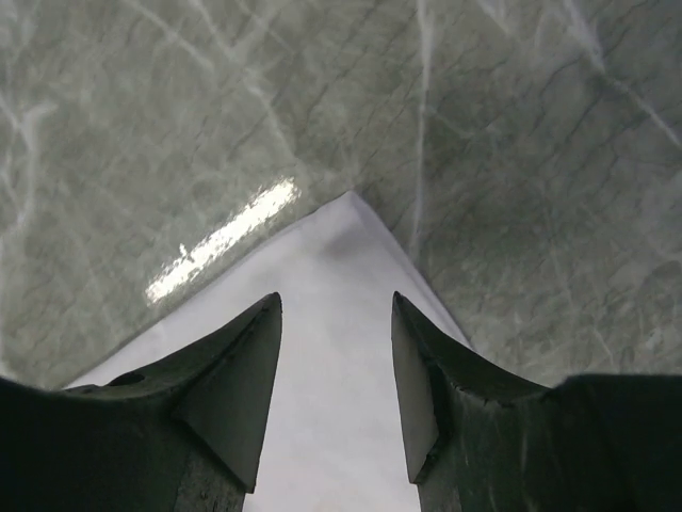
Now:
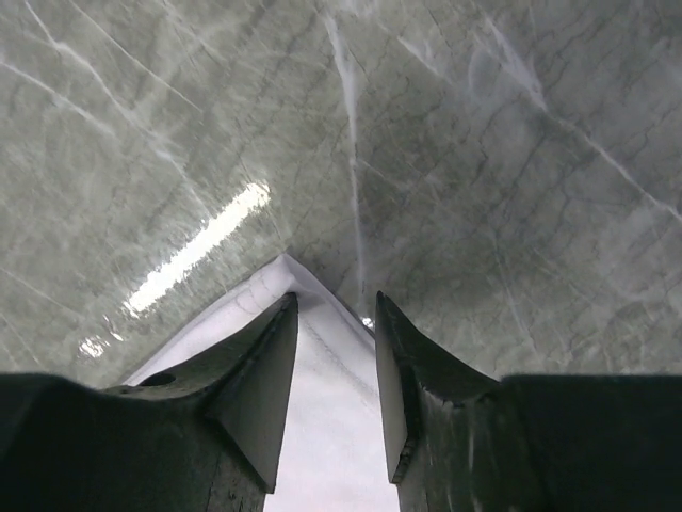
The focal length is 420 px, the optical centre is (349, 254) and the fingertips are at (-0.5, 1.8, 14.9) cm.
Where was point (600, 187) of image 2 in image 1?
[648, 147]
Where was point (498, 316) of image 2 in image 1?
[540, 265]
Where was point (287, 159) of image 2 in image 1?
[363, 101]
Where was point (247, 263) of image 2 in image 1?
[315, 196]
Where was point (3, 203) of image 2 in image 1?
[106, 125]
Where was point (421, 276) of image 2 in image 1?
[472, 221]
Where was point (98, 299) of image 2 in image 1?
[175, 221]
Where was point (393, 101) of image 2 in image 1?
[465, 55]
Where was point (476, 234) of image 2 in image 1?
[527, 184]
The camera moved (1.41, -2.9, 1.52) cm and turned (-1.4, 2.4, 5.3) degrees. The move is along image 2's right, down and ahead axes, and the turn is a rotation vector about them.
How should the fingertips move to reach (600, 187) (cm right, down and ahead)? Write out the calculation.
Same point in image 1: (648, 147)
Lens distortion: small
Without the rotation = (648, 147) rotated by (1.4, -2.4, -5.3) degrees = (613, 113)
Parallax in y = 113 - 187 = -74 px
Pixels from centre = 113 - 254 = -141 px
Depth = (focal length * move down - pixels from centre * move ahead) / parallax = (420 * (-2.9) - (-141) * 1.52) / (-74) = (-1218 - (-214.32)) / (-74) = -1003.68 / (-74) = 13.6 cm
Right of the camera = (x - centre x) * depth / focal length = (600 - 349) * 13.6 / 420 = 8.1 cm
Down from the camera = (y - centre y) * depth / focal length = (187 - 254) * 13.6 / 420 = -2.2 cm
Offset = (right, down, depth) - fingertips = (8.1, -2.2, 13.6) - (-0.5, 1.8, 14.9) = (8.6, -4.0, -1.3) cm
Between the fingers? no
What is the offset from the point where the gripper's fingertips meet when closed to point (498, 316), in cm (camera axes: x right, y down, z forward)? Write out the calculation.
Same point in image 1: (540, 265)
Lens distortion: small
Without the rotation = (540, 265) rotated by (1.4, -2.4, -5.3) degrees = (519, 238)
Parallax in y = 238 - 316 = -78 px
Pixels from centre = 238 - 254 = -16 px
Depth = (focal length * move down - pixels from centre * move ahead) / parallax = (420 * (-2.9) - (-16) * 1.52) / (-78) = (-1218 - (-24.32)) / (-78) = -1193.68 / (-78) = 15.3 cm
Right of the camera = (x - centre x) * depth / focal length = (498 - 349) * 15.3 / 420 = 5.4 cm
Down from the camera = (y - centre y) * depth / focal length = (316 - 254) * 15.3 / 420 = 2.3 cm
Offset = (right, down, depth) - fingertips = (5.4, 2.3, 15.3) - (-0.5, 1.8, 14.9) = (5.9, 0.5, 0.4) cm
Between the fingers? no
